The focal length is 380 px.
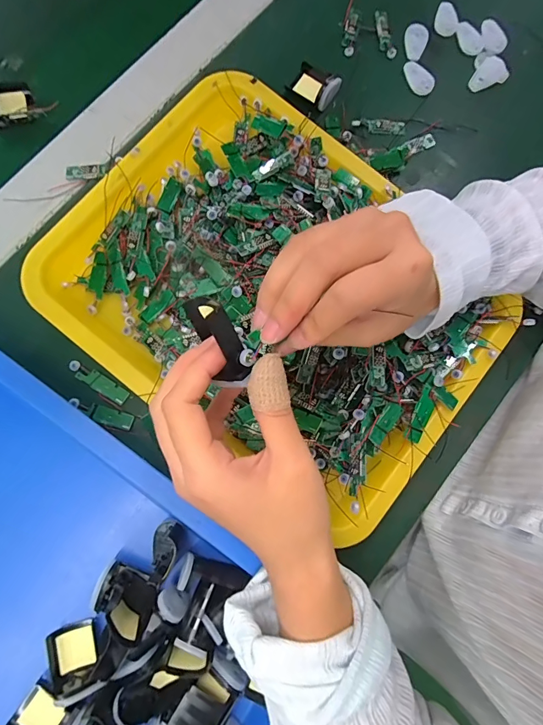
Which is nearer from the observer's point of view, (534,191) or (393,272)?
(393,272)

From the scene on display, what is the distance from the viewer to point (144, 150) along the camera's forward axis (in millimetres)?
313

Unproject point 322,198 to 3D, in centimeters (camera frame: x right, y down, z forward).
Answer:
(3.9, -12.6, 29.6)

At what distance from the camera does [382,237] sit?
17.3 centimetres

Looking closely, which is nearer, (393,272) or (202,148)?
(393,272)

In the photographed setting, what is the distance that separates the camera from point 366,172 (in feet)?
1.05

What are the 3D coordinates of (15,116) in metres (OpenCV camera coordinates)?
(-0.227, -0.218, 0.340)

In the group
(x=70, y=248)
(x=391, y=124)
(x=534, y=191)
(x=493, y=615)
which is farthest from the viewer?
(x=391, y=124)

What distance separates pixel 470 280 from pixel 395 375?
0.261 ft

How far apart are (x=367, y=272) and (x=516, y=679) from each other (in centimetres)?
22.5

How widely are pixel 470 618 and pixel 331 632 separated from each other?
0.10 m

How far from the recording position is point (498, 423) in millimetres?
333

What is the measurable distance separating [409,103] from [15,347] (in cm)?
42.5

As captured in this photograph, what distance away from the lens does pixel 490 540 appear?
0.835 feet

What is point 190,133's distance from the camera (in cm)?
32.9

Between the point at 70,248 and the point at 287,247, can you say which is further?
the point at 70,248

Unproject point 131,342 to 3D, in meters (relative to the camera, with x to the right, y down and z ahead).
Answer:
(-0.115, -0.016, 0.315)

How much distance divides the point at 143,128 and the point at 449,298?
30.4 cm

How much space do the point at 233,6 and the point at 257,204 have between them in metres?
0.51

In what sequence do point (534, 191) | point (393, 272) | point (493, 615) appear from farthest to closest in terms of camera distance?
1. point (534, 191)
2. point (493, 615)
3. point (393, 272)

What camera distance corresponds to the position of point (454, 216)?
0.820 feet

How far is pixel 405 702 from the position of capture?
0.22 meters

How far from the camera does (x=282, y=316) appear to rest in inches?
6.91
